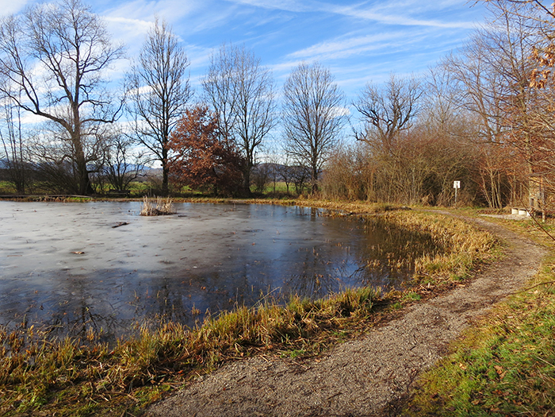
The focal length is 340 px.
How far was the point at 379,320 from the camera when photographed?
13.7 feet

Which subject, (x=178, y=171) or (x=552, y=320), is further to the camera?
(x=178, y=171)

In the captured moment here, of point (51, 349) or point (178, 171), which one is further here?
point (178, 171)

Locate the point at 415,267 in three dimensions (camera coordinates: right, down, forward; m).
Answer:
(2.85, 1.21, 7.05)

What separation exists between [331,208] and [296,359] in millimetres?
17867

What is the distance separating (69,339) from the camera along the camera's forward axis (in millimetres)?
3562

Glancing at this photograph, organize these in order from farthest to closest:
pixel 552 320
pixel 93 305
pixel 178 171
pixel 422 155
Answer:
pixel 178 171
pixel 422 155
pixel 93 305
pixel 552 320

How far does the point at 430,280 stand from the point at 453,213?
10.5 m

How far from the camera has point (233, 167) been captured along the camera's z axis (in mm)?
27516

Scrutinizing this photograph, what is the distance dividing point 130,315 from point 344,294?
115 inches

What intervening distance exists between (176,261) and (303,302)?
3.89m

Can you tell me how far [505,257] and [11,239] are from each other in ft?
40.6

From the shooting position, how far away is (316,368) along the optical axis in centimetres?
305

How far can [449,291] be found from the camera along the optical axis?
513cm

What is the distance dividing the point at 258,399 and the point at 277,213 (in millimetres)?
15903

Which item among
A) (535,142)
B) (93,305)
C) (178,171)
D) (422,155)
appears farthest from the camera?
(178,171)

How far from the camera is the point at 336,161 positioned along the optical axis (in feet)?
77.6

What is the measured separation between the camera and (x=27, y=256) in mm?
7629

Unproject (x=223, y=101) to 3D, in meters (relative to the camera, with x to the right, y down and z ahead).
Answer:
(-4.90, -9.65, 30.73)

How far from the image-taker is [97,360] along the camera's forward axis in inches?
129

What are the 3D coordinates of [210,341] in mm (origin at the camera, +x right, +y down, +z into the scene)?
(-706, 1395, 3592)

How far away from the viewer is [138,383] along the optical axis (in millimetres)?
2926

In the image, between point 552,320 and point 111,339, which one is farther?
point 111,339
